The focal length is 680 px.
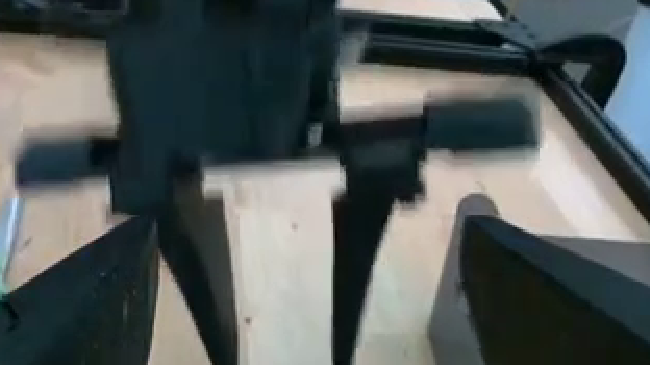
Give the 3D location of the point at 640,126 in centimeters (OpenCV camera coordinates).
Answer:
(86.7, -16.2, 196.9)

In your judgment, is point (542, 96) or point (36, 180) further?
point (542, 96)

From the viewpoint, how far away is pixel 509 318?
9.5 centimetres

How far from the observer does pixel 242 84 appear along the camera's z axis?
0.578 feet

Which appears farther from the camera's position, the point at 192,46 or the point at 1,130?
the point at 1,130

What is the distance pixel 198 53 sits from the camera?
0.566 feet

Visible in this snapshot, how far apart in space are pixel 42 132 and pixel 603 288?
43.9 cm

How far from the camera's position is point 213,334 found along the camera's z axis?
0.251 metres

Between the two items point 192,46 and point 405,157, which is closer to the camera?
point 192,46

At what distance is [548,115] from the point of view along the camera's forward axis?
61.4cm

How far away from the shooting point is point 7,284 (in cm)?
34.9

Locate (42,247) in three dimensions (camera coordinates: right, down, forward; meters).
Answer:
(-0.163, 0.037, 0.374)

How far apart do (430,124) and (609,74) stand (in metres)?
0.534

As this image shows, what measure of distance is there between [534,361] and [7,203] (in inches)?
14.77

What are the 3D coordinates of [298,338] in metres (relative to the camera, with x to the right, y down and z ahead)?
(-0.015, 0.082, 0.366)

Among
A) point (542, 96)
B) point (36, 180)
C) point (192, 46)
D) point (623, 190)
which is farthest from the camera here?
point (542, 96)

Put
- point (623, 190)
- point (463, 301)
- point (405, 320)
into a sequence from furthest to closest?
point (623, 190)
point (405, 320)
point (463, 301)

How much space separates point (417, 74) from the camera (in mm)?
625

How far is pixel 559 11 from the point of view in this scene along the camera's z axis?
10.326 ft

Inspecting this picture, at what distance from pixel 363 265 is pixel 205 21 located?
0.104 m

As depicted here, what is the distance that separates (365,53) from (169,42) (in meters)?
0.458

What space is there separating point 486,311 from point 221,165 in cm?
10.4

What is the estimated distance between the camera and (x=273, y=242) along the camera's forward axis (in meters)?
0.417
